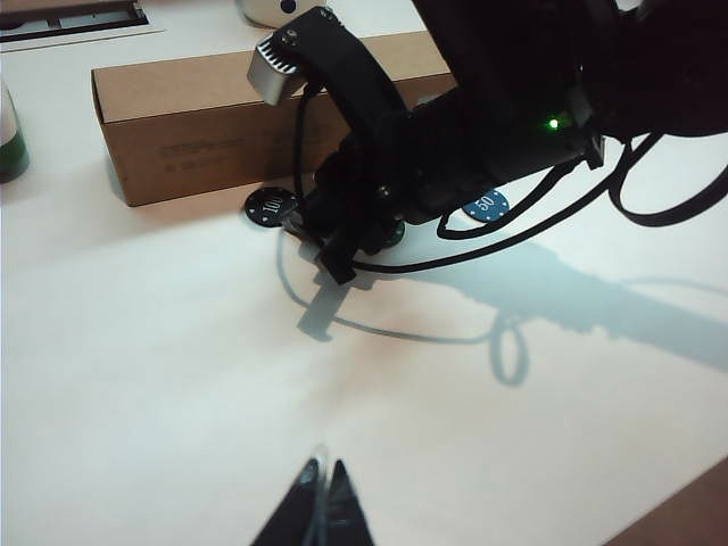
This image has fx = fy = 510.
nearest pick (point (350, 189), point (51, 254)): point (350, 189)
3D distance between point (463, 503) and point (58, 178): 34.3 cm
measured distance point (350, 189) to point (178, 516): 18.1 cm
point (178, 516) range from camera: 24.2 cm
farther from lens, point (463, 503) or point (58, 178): point (58, 178)
